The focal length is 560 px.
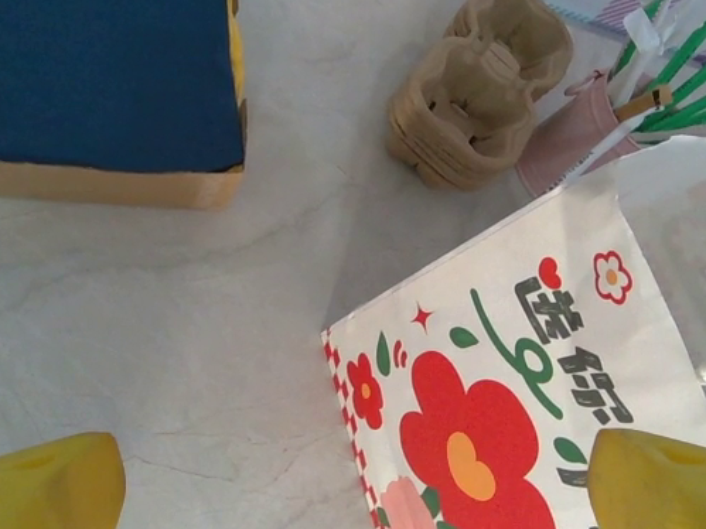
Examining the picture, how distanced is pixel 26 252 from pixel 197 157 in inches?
4.65

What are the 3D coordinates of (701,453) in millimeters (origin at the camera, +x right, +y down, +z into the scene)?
(50, 27, 80)

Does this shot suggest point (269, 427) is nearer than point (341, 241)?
Yes

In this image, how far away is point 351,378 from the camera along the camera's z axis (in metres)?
0.365

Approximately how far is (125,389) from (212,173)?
14.1cm

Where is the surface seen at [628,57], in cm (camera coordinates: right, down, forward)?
(21.3, -16.0, 42.2)

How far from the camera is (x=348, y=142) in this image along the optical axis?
0.468m

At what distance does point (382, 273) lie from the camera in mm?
439

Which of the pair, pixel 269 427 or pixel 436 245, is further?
pixel 436 245

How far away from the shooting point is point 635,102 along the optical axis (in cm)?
43.8

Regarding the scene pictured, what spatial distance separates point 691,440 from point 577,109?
1.255 feet

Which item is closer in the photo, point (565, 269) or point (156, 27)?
point (565, 269)

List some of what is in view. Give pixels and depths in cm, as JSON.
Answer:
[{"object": "pink holder", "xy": [559, 150], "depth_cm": 50.3}]

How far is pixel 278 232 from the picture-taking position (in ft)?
1.349

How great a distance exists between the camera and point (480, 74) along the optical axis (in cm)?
45.1

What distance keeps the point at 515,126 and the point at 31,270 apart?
14.25 inches

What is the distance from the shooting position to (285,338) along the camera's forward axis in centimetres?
38.7

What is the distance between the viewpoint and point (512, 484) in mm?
242
